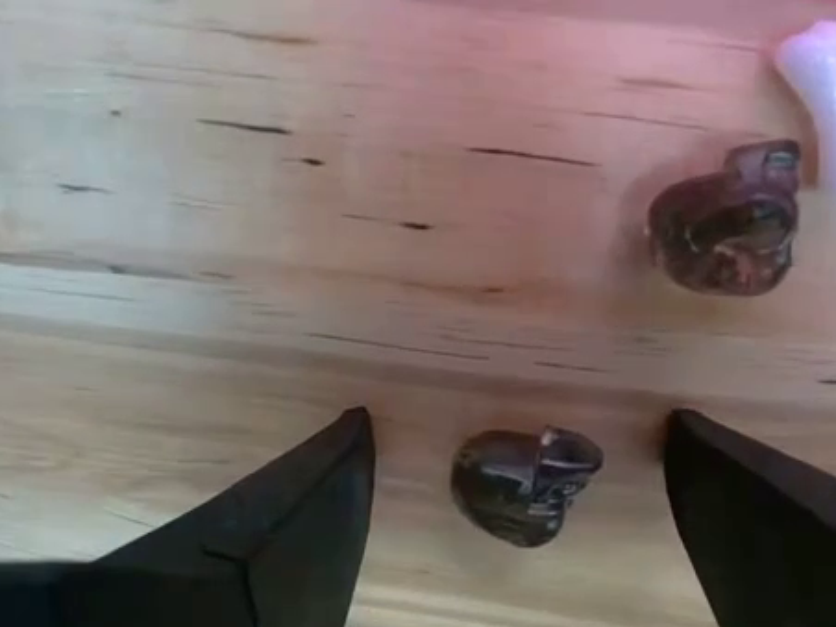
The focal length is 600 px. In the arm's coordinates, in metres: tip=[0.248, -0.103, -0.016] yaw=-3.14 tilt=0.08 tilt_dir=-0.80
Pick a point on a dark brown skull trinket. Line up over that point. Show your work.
Dark brown skull trinket: pixel (524, 485)
Spot straight below the gripper: (527, 434)
Error right in the image ≈ -0.001 m
Error up in the image ≈ -0.005 m
Image right, in the arm's axes = (cos(yaw), sin(yaw)) = (cos(-3.14), sin(-3.14)) = (-1.000, -0.002)
Image up, in the arm's axes = (-sin(yaw), cos(yaw)) = (0.002, -1.000)
Move = error right · image right + error up · image up = -0.001 · (-1.000, -0.002) + (-0.005) · (0.002, -1.000) = (0.001, 0.005) m
Goal = tip + move = (0.248, -0.103) + (0.001, 0.005) = (0.249, -0.098) m
Length of the move = √(0.001² + 0.005²) = 0.005 m
Lined up already (within 0.02 m)? 0.005 < 0.02, so yes
